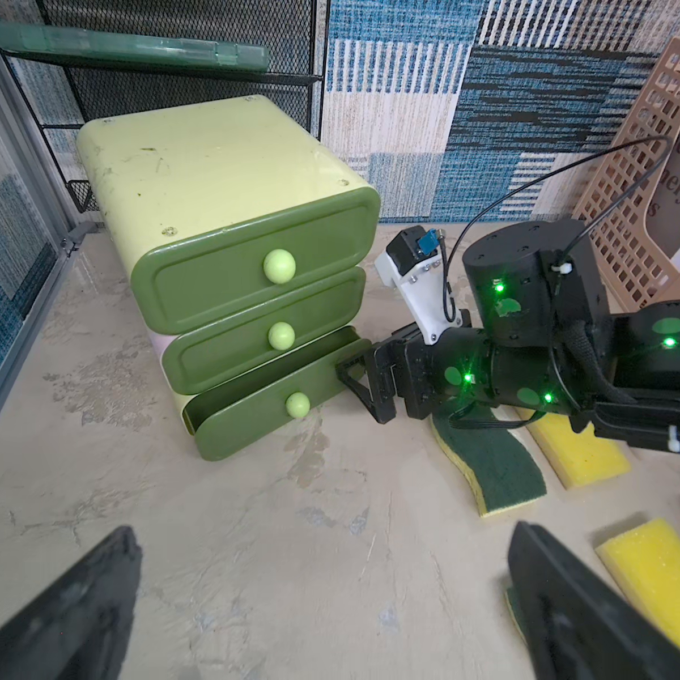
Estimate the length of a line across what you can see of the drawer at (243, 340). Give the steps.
Real size ~ 19.0 cm
Edge pixels: (165, 374), (362, 291)
Size in the image = sqrt((362 - 165)**2 + (374 - 291)**2) = 214 px
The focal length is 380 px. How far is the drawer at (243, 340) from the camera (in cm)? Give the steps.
Depth = focal length * real size / size in the image = 380 * 19.0 / 214 = 33.7 cm
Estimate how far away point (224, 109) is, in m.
0.40
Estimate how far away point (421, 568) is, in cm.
33.2
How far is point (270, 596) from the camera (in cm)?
31.2
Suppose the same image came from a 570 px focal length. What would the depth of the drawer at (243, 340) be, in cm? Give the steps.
Depth = focal length * real size / size in the image = 570 * 19.0 / 214 = 50.6 cm
